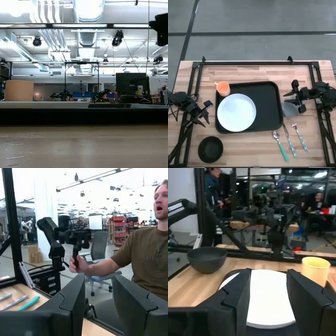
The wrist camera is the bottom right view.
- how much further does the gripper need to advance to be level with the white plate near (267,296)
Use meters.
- Roughly 0.283 m.
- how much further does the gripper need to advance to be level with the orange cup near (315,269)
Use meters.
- Roughly 0.334 m.
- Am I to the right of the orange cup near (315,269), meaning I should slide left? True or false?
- false
